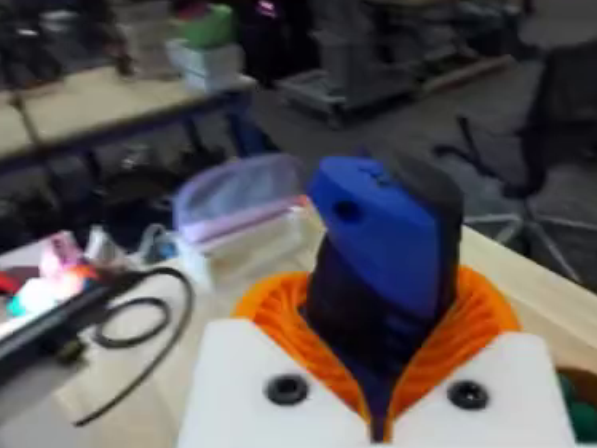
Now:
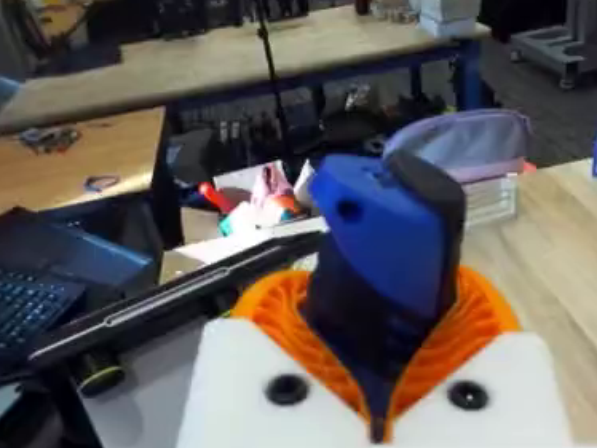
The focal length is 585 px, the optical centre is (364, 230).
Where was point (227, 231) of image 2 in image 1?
[19, 312]
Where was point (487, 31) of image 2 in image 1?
[253, 82]
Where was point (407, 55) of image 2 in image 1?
[179, 111]
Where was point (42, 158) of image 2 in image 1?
out of view
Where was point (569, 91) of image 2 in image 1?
[337, 129]
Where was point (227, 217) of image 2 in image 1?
[15, 298]
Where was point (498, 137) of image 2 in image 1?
[278, 178]
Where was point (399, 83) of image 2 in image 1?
[177, 139]
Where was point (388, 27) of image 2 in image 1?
[154, 86]
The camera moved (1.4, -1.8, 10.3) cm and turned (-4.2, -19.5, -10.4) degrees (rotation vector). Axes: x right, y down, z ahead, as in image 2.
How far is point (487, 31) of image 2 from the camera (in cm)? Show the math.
Same point in image 1: (253, 82)
Lens distortion: small
Without the rotation = (253, 82) rotated by (4.2, 19.5, 10.4) degrees = (486, 35)
Disparity in y = 35 − 31 = 4 px, too small to triangulate
Estimated depth ≈ 232.7 cm
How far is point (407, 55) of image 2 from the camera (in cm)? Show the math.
Same point in image 1: (179, 111)
Lens distortion: small
Without the rotation = (179, 111) rotated by (4.2, 19.5, 10.4) degrees = (409, 58)
Disparity in y = 58 − 55 = 3 px, too small to triangulate
Estimated depth ≈ 233.1 cm
